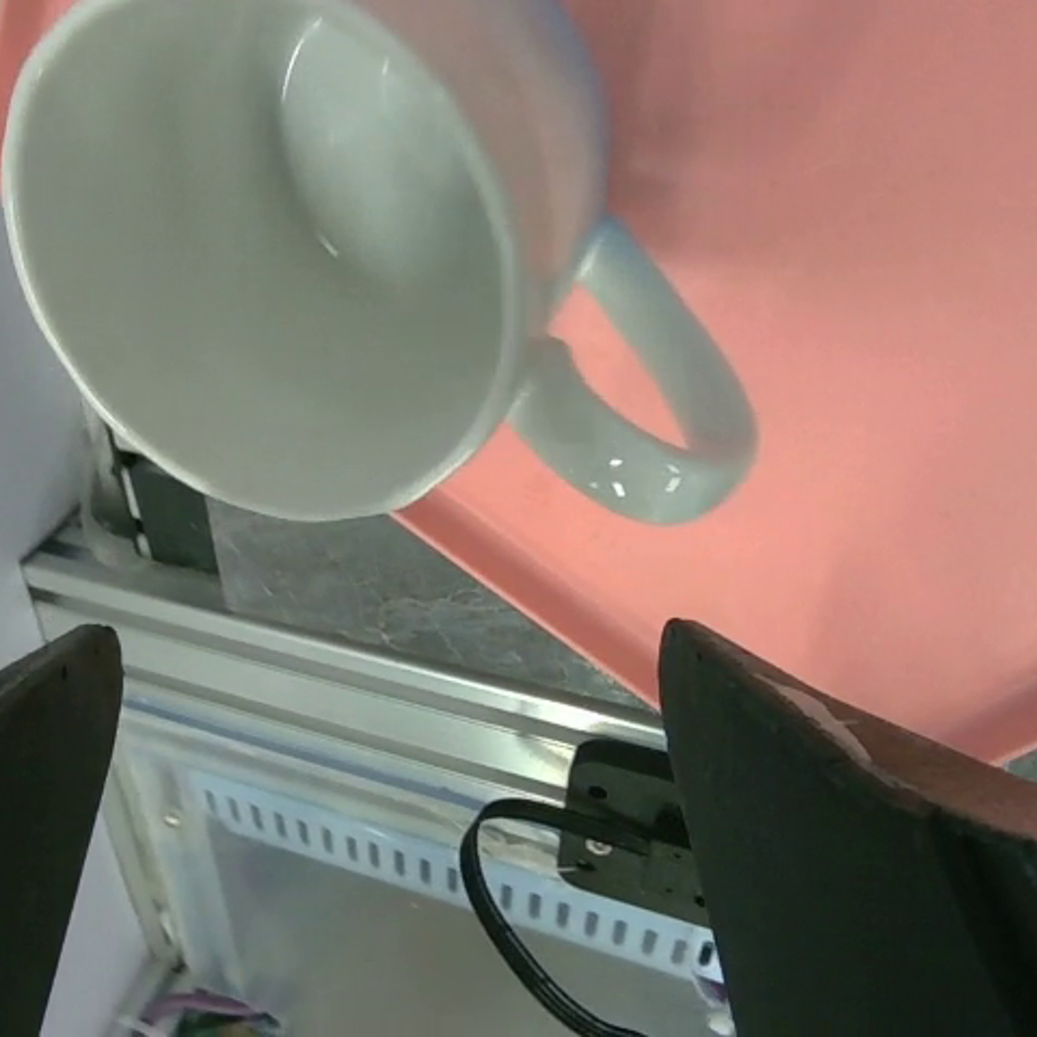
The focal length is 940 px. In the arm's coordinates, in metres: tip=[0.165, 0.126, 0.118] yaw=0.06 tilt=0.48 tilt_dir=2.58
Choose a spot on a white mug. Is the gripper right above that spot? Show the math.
White mug: pixel (303, 171)
Going straight down, the gripper lands at: (554, 367)
Error right in the picture ≈ -0.057 m
Error up in the picture ≈ 0.045 m
Picture right, in the arm's axes = (cos(yaw), sin(yaw)) = (cos(0.06), sin(0.06)) = (0.998, 0.060)
Picture up, in the arm's axes = (-sin(yaw), cos(yaw)) = (-0.060, 0.998)
Move = error right × picture right + error up × picture up = -0.057 × (0.998, 0.060) + 0.045 × (-0.060, 0.998) = (-0.060, 0.041) m
New position = tip + move = (0.165, 0.126) + (-0.060, 0.041) = (0.105, 0.167) m
Distance to move = √((-0.060)² + 0.041²) = 0.073 m
Lined up (within 0.02 m)? 0.073 ≥ 0.02, so no
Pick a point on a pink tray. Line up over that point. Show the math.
Pink tray: pixel (958, 195)
Going straight down, the gripper lands at: (554, 367)
Error right in the picture ≈ 0.075 m
Error up in the picture ≈ 0.050 m
Picture right, in the arm's axes = (cos(yaw), sin(yaw)) = (cos(0.06), sin(0.06)) = (0.998, 0.060)
Picture up, in the arm's axes = (-sin(yaw), cos(yaw)) = (-0.060, 0.998)
Move = error right × picture right + error up × picture up = 0.075 × (0.998, 0.060) + 0.050 × (-0.060, 0.998) = (0.072, 0.054) m
New position = tip + move = (0.165, 0.126) + (0.072, 0.054) = (0.237, 0.180) m
Distance to move = √(0.072² + 0.054²) = 0.090 m
Already lined up (within 0.02 m)? 0.090 ≥ 0.02, so no
